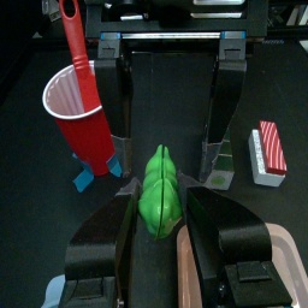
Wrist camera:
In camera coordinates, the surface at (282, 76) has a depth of 44.1 cm.
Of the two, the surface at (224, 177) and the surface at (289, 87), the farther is the surface at (289, 87).
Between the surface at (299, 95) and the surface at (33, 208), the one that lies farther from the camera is the surface at (299, 95).
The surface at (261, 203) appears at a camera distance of 28.7 cm.
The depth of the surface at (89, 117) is 22.9 cm.
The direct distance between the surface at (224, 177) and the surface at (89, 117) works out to 19.5 cm.
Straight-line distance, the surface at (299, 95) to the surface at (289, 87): 2.6 cm.
